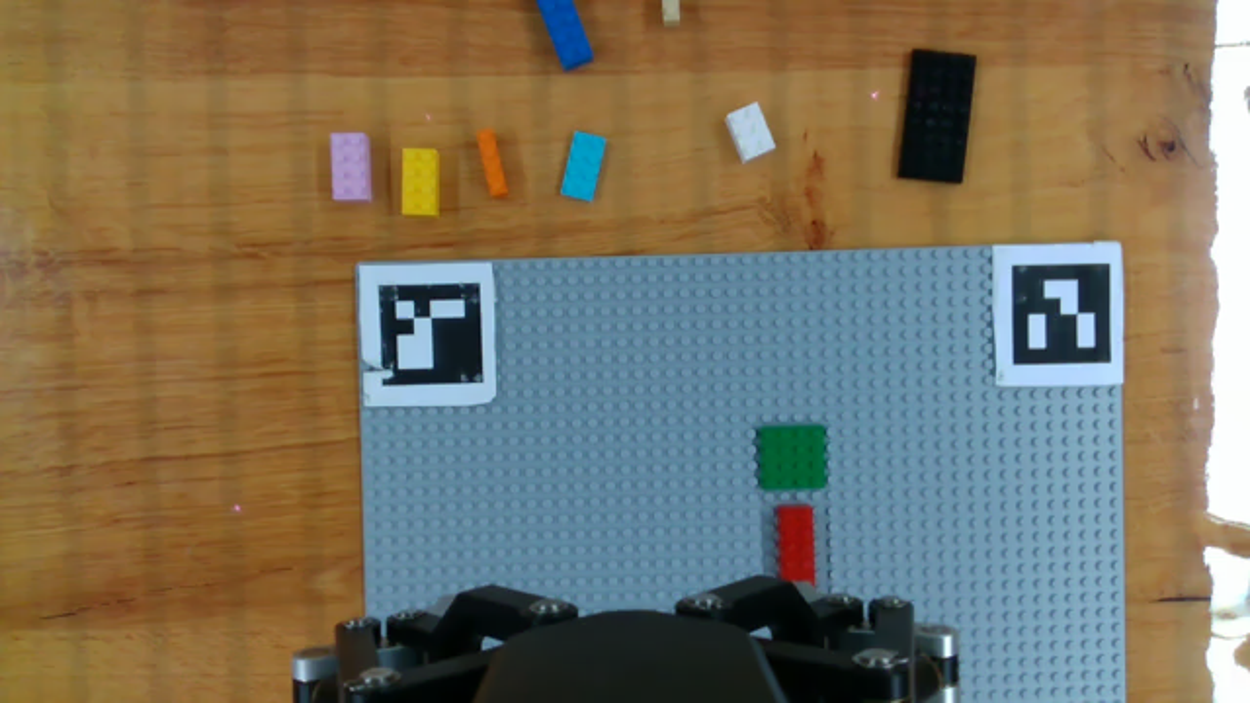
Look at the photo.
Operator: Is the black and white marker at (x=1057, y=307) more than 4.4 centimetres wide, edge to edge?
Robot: Yes
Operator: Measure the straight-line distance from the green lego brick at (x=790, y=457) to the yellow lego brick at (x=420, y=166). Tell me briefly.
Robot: approx 23.3 centimetres
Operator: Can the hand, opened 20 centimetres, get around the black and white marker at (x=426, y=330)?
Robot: Yes
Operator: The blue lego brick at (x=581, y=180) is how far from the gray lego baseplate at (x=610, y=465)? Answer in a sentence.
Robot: I'd say 14.3 centimetres.
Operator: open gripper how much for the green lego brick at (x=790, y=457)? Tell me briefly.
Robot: Approximately 3.3 centimetres.
